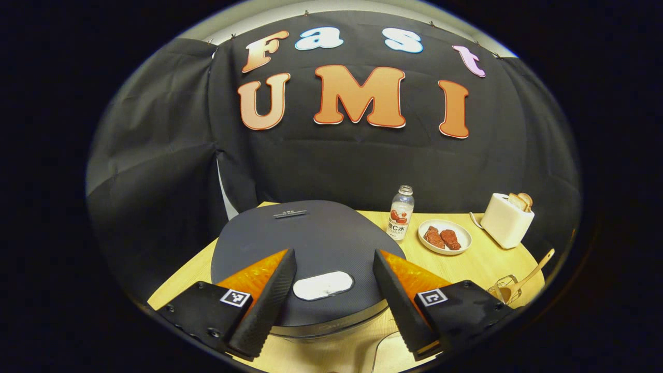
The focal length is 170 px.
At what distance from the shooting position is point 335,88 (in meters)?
0.541

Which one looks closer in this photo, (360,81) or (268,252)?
(268,252)

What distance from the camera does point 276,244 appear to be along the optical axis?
7.11 inches

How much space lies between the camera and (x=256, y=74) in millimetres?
574

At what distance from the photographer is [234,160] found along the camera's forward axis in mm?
840

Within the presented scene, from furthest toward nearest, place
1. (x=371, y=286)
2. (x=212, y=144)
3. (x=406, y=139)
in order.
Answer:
(x=212, y=144) > (x=406, y=139) > (x=371, y=286)

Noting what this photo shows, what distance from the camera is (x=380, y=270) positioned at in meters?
0.123

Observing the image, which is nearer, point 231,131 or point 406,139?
point 406,139

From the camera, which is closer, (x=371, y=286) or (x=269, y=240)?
(x=371, y=286)

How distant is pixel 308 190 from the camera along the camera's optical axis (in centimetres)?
75.8

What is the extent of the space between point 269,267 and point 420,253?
0.446 m

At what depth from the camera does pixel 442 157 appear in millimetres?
564

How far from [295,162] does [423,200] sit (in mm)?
599

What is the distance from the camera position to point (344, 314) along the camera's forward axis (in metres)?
0.097

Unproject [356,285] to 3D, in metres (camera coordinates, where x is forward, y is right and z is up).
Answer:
(0.125, 0.022, -0.099)

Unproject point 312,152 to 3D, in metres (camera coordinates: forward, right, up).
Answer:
(0.679, -0.082, 0.175)

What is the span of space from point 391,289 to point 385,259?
1.53 inches

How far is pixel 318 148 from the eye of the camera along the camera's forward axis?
2.187 ft

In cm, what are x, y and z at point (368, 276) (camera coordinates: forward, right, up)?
(13.5, 3.5, -9.5)

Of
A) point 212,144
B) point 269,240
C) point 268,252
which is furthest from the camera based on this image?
point 212,144

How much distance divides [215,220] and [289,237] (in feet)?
2.991

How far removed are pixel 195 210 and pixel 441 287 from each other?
0.997m

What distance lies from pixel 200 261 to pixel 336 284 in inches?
18.23
